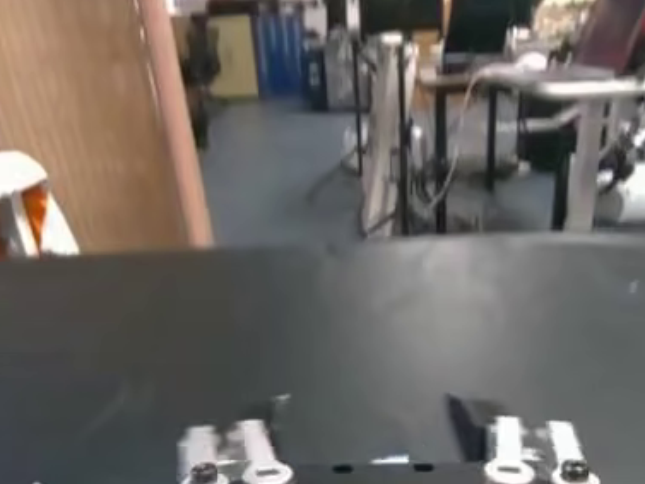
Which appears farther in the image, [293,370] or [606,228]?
[606,228]

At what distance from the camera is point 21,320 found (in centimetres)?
46.6

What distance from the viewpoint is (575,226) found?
1.610 metres

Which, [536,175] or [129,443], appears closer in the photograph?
[129,443]

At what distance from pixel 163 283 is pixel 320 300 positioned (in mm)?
151

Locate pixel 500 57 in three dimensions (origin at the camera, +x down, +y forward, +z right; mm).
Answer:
(-808, 2495, 785)

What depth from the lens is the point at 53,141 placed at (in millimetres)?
1791

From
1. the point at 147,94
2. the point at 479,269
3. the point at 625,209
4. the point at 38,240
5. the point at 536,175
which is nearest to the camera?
the point at 479,269

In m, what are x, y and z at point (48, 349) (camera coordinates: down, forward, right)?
(0.080, 0.418, -0.202)

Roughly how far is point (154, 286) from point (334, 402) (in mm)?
237

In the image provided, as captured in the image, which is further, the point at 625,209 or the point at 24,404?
the point at 625,209

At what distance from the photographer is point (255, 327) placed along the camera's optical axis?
1.386 ft

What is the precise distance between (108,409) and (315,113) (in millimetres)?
5813

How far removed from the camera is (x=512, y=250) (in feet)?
1.669

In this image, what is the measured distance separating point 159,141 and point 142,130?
0.064m

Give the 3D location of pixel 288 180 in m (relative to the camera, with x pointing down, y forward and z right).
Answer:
(-0.405, 3.819, -0.224)

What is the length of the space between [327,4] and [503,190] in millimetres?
1419

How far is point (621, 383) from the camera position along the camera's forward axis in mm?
323

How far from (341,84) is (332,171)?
2.322m

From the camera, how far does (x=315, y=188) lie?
3573mm

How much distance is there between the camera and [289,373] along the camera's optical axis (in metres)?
0.365

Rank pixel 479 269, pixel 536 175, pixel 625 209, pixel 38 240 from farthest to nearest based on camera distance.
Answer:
1. pixel 536 175
2. pixel 625 209
3. pixel 38 240
4. pixel 479 269

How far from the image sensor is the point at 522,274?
46.1cm
